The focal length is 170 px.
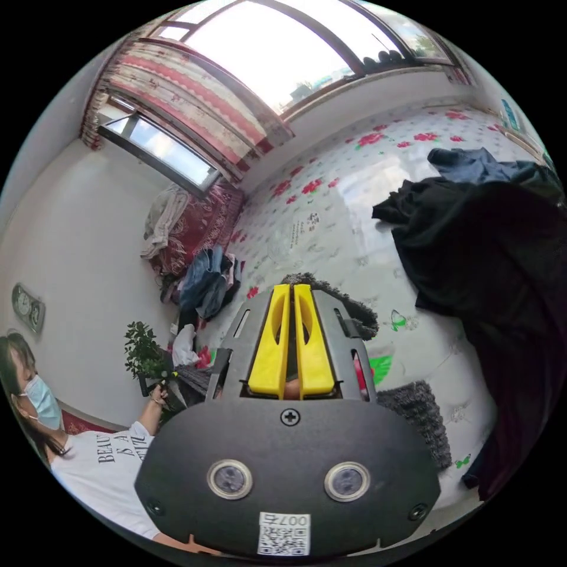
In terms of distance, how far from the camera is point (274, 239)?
1025mm

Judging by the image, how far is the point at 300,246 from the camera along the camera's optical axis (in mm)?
824

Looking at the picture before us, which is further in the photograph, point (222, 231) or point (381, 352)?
point (222, 231)

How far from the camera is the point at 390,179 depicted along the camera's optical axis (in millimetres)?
607

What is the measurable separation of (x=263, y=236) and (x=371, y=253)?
804 mm

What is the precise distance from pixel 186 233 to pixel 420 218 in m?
1.726

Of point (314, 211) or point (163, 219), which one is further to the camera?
point (163, 219)

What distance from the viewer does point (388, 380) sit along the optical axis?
346 mm

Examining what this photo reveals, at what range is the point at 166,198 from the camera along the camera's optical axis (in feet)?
4.401

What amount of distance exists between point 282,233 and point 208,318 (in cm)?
82.6

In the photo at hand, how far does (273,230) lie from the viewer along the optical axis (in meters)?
1.090

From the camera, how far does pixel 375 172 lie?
2.251 ft

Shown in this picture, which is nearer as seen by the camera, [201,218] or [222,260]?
[222,260]

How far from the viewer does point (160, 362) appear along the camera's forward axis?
3.274 ft

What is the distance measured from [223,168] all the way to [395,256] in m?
1.884

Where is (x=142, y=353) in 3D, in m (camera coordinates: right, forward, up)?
(-1.159, 0.998, -0.509)

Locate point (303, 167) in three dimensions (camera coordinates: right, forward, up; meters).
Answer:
(0.173, 1.277, 1.128)

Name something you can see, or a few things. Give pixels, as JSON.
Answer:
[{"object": "pants", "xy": [348, 304]}, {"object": "white shirt", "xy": [100, 472]}]
